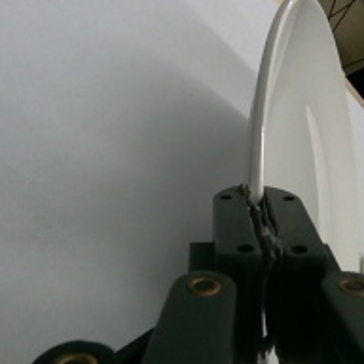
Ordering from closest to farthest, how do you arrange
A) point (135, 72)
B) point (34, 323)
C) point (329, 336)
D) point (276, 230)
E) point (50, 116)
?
point (329, 336), point (276, 230), point (34, 323), point (50, 116), point (135, 72)

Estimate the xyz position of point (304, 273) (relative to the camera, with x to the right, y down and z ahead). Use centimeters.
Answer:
(2.5, 1.8, 8.0)

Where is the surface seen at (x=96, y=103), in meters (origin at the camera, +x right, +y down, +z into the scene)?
(-0.034, -0.032, 0.171)

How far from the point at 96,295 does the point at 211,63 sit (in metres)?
0.16

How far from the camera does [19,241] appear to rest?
13.2 cm

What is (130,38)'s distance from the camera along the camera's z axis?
20.1cm

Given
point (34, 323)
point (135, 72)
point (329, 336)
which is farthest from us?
point (135, 72)

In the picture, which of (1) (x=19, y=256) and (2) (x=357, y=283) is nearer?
(2) (x=357, y=283)

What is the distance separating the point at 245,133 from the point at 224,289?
0.18m

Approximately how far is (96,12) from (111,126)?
0.06 m

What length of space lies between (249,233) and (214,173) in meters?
0.12

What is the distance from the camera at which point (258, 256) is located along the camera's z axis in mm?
82

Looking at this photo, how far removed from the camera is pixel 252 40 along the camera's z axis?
0.30m

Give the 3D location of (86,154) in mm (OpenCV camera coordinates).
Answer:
(-35, -10, 158)

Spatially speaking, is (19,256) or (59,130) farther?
(59,130)

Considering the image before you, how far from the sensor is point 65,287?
5.24 inches

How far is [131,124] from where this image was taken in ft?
0.59

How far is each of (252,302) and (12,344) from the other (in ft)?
0.25

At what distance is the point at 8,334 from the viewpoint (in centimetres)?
12.0

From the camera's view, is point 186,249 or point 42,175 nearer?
point 42,175

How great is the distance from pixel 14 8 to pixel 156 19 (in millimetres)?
80

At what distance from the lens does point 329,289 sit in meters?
0.07

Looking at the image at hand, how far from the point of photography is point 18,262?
129 mm
